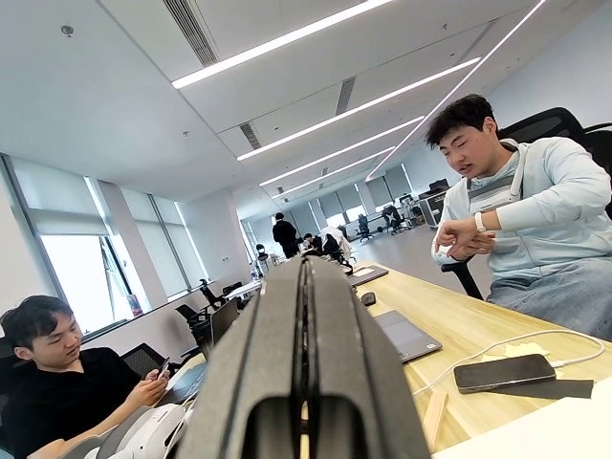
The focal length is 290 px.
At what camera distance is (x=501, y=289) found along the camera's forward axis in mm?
1029

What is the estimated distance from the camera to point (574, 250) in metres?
0.89

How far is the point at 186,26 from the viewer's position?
1999mm

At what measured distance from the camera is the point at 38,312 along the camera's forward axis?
99.2 centimetres

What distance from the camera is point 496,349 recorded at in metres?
0.57

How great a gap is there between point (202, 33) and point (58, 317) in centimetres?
209.4

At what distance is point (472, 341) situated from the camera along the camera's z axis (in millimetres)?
630

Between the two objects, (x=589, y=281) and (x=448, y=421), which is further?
(x=589, y=281)

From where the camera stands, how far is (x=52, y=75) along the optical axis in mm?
1928

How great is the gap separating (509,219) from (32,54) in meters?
2.66

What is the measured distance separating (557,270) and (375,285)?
27.00 inches

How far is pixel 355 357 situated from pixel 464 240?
0.94 m

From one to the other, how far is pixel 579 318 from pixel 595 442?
1.349ft

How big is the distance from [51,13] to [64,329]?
1.74 m

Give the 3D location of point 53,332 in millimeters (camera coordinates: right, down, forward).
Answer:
(-879, 301, 1008)

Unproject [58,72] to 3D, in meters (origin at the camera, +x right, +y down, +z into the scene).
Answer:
(-1.666, -1.173, 1.934)

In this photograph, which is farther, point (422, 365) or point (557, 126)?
point (557, 126)

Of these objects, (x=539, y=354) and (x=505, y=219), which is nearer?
(x=539, y=354)

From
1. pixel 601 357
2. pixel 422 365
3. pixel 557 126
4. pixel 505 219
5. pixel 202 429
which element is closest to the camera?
pixel 202 429

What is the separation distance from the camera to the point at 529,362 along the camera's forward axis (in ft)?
1.60

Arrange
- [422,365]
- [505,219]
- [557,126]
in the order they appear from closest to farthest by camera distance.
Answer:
[422,365], [505,219], [557,126]

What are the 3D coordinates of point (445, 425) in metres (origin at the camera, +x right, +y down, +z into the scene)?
(0.213, 0.274, 0.444)

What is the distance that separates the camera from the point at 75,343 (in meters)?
1.08
